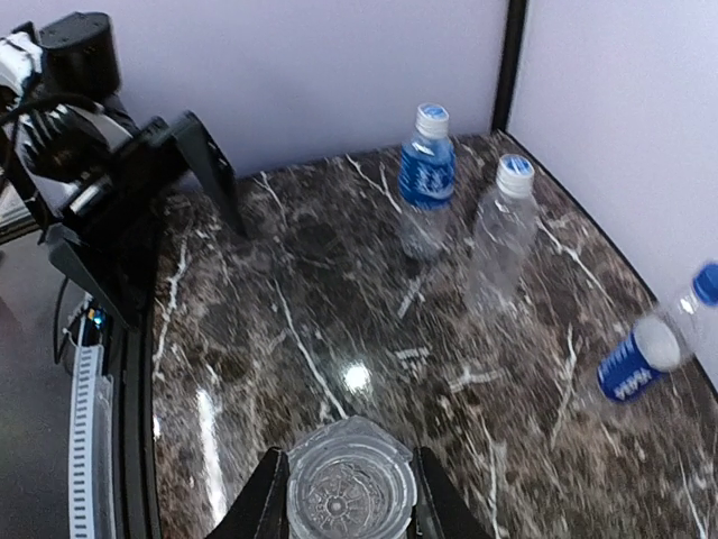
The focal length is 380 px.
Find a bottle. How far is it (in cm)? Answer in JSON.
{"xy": [427, 152], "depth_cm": 39.9}
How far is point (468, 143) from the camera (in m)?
0.719
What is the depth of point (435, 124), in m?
0.375
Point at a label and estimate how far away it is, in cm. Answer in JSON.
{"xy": [626, 373], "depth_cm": 28.0}
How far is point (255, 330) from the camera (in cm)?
46.6
